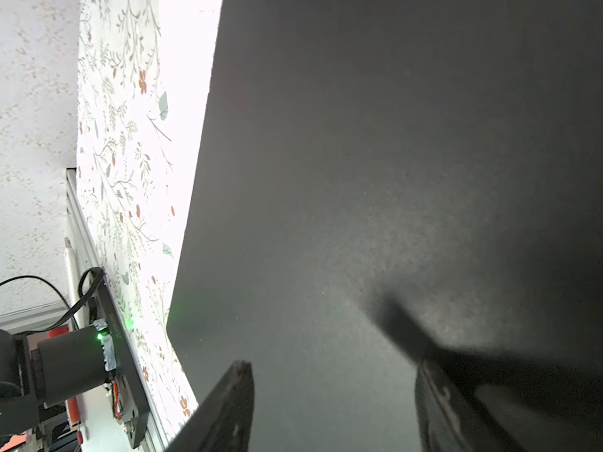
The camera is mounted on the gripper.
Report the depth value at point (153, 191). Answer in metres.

0.266

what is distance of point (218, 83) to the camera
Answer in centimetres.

16.6

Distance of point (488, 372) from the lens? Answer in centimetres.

8.1

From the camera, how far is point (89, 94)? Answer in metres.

0.390

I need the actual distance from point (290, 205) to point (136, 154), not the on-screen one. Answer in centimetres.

21.0

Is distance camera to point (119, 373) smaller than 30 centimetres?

nope

